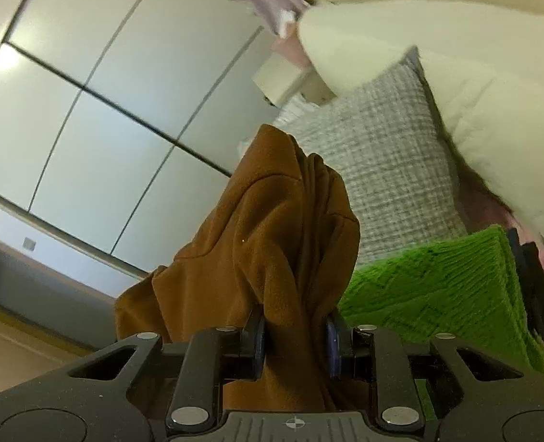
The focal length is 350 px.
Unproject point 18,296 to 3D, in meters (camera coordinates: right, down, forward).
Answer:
(-2.380, 0.720, 2.669)

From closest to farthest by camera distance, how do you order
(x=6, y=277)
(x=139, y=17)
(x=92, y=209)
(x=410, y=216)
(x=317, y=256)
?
1. (x=317, y=256)
2. (x=410, y=216)
3. (x=139, y=17)
4. (x=92, y=209)
5. (x=6, y=277)

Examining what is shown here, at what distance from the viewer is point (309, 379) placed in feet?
0.353

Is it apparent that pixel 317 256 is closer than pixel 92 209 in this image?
Yes

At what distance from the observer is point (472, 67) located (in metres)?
0.326

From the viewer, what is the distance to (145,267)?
214.7cm

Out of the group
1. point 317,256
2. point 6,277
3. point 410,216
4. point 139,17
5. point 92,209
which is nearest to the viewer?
point 317,256

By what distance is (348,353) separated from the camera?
92mm

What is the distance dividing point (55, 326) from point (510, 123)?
3.610 metres

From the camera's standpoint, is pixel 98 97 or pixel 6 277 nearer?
pixel 98 97

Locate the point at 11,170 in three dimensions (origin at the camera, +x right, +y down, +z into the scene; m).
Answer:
(-1.519, -0.278, 1.658)

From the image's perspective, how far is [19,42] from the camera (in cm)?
128.8

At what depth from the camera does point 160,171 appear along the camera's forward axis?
1.831 m

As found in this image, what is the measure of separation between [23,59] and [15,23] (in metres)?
0.205

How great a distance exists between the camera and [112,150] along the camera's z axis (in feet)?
5.629

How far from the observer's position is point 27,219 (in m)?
1.836

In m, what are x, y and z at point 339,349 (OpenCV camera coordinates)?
(0.019, 0.036, 0.094)

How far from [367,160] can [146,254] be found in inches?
75.44

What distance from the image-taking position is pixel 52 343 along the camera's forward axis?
2.660 meters

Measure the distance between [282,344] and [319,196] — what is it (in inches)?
2.36

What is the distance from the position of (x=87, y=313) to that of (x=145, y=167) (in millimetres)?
2020

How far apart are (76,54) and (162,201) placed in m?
0.931

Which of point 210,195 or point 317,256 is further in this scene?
point 210,195
